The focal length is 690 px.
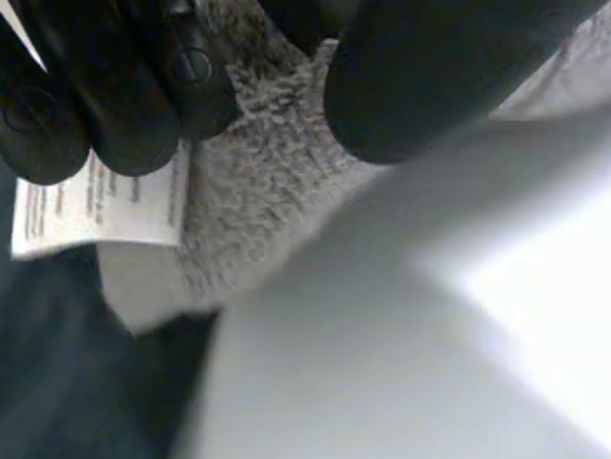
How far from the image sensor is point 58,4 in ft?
0.363

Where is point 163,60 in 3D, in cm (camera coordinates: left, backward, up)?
(2.5, -11.9, 3.0)

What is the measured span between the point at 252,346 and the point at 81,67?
4.18 inches

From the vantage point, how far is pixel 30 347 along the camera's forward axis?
0.201 meters

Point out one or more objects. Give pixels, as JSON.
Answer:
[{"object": "white label", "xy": [95, 216]}]

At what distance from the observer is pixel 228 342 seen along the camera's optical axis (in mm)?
201

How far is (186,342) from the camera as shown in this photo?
0.690 feet

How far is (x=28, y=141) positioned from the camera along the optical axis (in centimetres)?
10.7

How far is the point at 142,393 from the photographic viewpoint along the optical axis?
0.194 meters

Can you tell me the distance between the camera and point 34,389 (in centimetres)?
19.3

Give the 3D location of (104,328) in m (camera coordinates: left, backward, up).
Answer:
(0.063, -0.212, -0.031)

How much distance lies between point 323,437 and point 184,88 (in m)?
0.092

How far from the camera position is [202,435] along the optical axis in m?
0.182
